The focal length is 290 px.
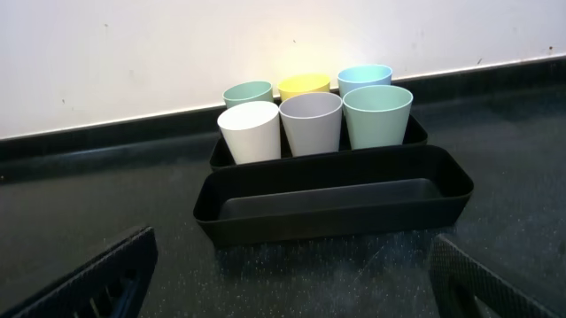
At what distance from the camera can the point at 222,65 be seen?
46.2cm

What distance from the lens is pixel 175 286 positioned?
0.265 metres

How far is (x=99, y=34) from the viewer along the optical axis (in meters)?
0.435

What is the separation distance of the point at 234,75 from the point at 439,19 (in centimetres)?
32.1

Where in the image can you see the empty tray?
(328, 207)

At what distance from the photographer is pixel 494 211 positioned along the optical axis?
11.04 inches

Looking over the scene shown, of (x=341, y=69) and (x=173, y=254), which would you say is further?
(x=341, y=69)

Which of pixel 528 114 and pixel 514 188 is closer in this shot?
pixel 514 188

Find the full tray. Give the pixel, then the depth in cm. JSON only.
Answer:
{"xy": [416, 133], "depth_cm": 34.7}

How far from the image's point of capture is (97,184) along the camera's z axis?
439 mm

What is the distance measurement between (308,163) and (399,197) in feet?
0.343

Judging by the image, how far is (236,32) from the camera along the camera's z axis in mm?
435

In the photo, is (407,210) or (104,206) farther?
(104,206)

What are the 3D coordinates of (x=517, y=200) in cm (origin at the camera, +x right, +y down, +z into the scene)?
(23.3, 4.1, 28.7)

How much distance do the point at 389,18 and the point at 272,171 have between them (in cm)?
29.2

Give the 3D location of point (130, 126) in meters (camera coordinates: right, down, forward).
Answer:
(-0.277, -0.060, 0.514)

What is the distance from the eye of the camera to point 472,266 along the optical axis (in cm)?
7.9

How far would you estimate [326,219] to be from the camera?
266 millimetres

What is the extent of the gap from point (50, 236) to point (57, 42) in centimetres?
30.4
